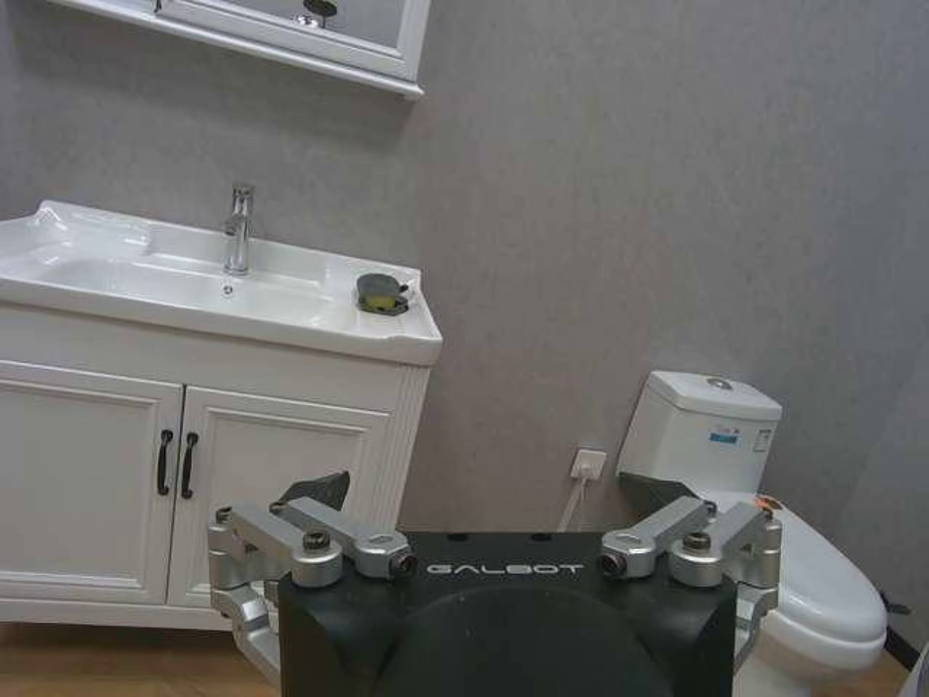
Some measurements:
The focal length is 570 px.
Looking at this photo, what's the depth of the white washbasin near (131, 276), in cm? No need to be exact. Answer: 113cm.
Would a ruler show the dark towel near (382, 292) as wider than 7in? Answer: Nope.
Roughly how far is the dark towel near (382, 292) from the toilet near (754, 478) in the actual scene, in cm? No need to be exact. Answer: 109cm.
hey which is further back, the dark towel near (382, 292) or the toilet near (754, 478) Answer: The toilet.
